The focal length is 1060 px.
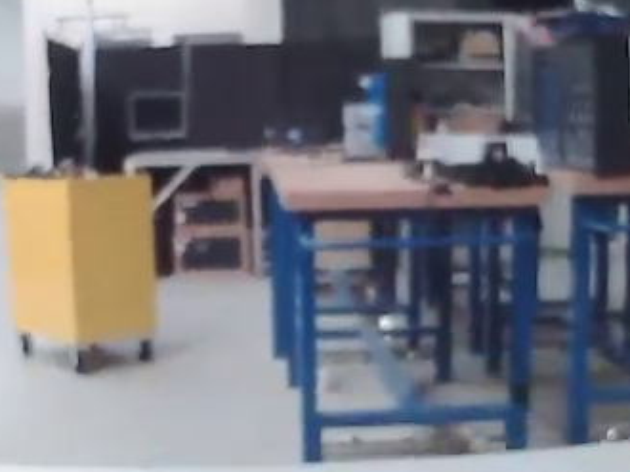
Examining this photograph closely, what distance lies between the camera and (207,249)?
26.744 feet

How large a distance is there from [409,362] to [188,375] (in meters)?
1.12

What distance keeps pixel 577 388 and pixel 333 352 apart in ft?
6.35

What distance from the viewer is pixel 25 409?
14.825ft

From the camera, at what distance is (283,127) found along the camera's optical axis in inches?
316.63

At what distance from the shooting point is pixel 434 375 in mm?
4835

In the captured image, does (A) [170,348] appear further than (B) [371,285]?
No

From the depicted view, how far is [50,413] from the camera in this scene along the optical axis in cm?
448.0

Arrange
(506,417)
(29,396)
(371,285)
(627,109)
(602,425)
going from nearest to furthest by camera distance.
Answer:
(627,109)
(506,417)
(602,425)
(29,396)
(371,285)

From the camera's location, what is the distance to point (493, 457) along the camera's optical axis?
3.782 feet

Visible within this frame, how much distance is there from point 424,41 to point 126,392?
3881 mm

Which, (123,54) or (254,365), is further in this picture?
(123,54)

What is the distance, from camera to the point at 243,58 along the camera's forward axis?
804.2cm

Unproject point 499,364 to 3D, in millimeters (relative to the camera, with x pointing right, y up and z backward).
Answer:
(885, -609, -4946)

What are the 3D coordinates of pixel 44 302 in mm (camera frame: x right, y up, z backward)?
(-1417, -354, -5416)

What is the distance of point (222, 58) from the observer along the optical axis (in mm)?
8082

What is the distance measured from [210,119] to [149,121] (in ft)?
1.75

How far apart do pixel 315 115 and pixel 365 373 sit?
3.44m

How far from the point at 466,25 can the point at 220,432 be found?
169.67 inches

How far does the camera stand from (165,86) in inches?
325.23

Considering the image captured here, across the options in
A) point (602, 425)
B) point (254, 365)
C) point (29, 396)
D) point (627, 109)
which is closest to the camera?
point (627, 109)

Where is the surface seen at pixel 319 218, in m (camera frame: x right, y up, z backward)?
(0.018, 0.063, -3.892)
